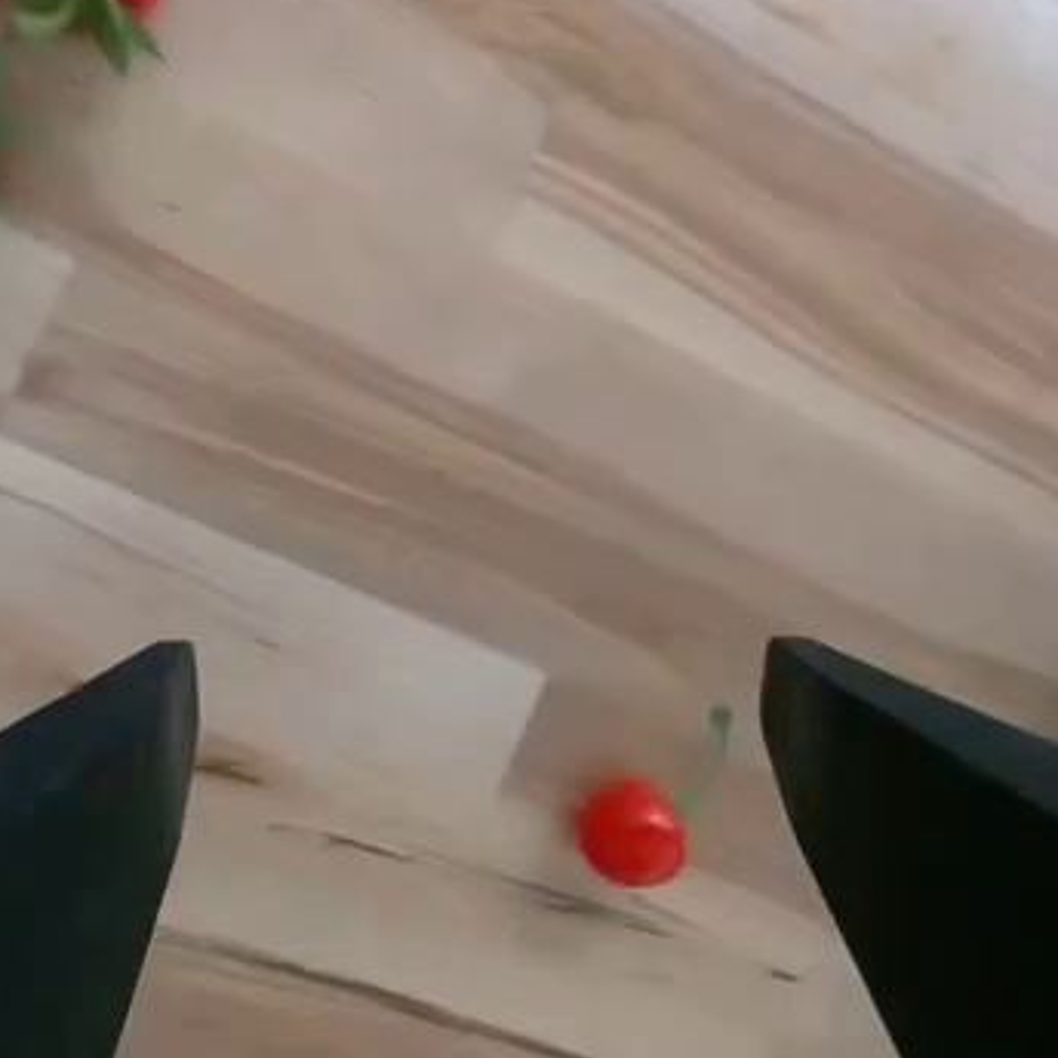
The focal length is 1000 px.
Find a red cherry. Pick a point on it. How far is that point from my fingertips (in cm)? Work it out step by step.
Where the fingertips would meet: pixel (494, 684), depth: about 10.9 cm
Red cherry: pixel (628, 825), depth: about 23.5 cm
Forward = object depth - fingertip depth = 23.5 - 10.9 = 12.6 cm
Right of the fingertips: about 4.4 cm
Down from the fingertips: about 5.5 cm
Total distance = sqrt(forward^2 + right^2 + down^2) = sqrt(12.6^2 + 4.4^2 + 5.5^2) = 14.4 cm
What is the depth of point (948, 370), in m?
0.266
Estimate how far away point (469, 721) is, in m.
0.247
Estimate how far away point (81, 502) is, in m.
0.230
